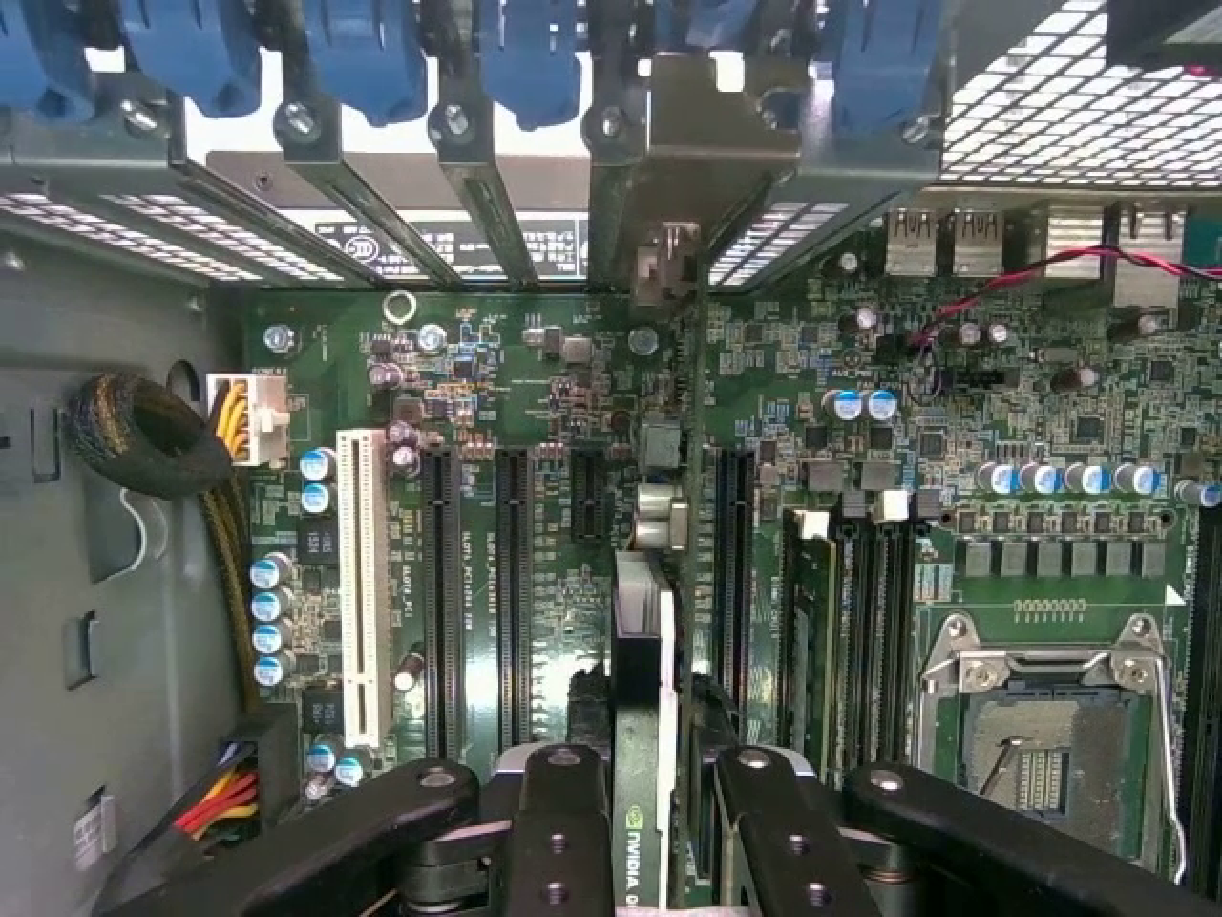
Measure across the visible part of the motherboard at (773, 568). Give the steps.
Physical size ≈ 27.1 cm
Edge pixels: (256, 598), (1197, 545)
Size in pixels = √((1197 − 256)² + (598 − 545)²) = 942 px
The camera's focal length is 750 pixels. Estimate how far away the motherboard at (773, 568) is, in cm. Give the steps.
Depth = focal length × physical size / size in pixels = 750 × 27.1 / 942 = 21.6 cm
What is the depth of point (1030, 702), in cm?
22.0
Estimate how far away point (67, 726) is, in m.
0.15
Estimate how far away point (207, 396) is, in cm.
19.4
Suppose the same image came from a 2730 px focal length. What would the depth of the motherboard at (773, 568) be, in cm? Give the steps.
Depth = focal length × physical size / size in pixels = 2730 × 27.1 / 942 = 78.5 cm
